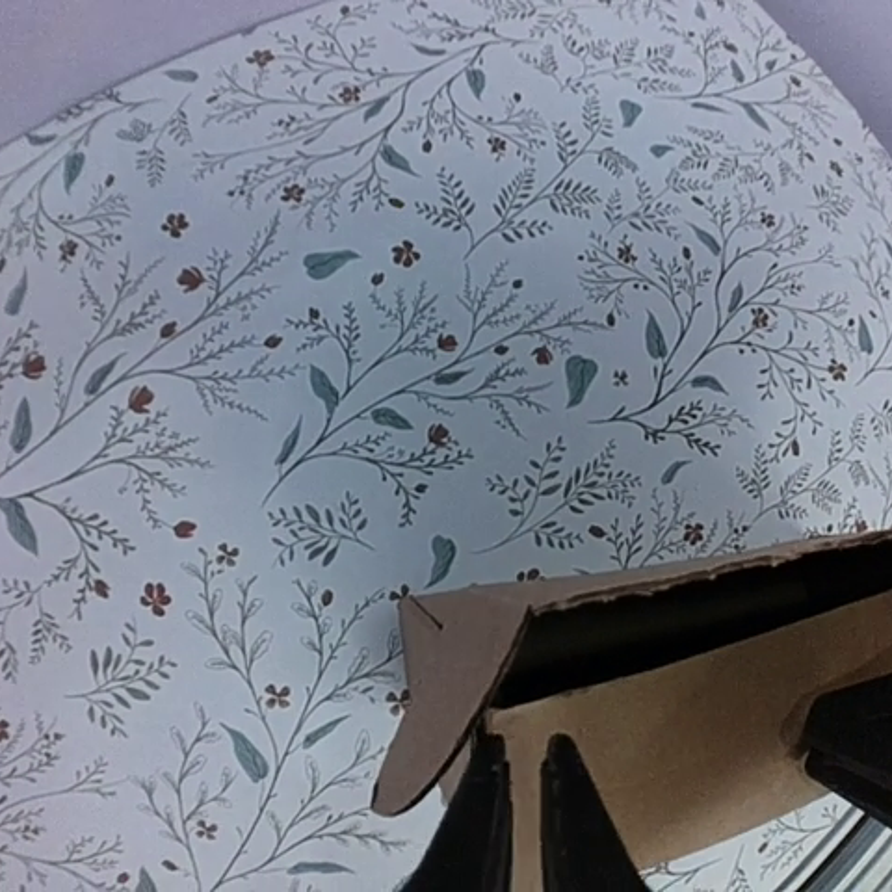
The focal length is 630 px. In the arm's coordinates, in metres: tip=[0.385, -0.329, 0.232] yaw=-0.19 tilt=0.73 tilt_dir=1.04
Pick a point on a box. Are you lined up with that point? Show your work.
Box: pixel (681, 669)
Where the gripper would land, going straight down: (475, 719)
Offset right in the image ≈ 0.053 m
Offset up in the image ≈ 0.008 m
Image right, in the arm's axes = (cos(yaw), sin(yaw)) = (cos(-0.19), sin(-0.19)) = (0.982, -0.189)
Image up, in the arm's axes = (-sin(yaw), cos(yaw)) = (0.189, 0.982)
Move = offset right × image right + offset up × image up = 0.053 × (0.982, -0.189) + 0.008 × (0.189, 0.982) = (0.054, -0.002) m
Goal = tip + move = (0.385, -0.329) + (0.054, -0.002) = (0.439, -0.331) m
Length of the move = √(0.054² + (-0.002)²) = 0.054 m
Lined up (within 0.02 m)? 0.054 ≥ 0.02, so no
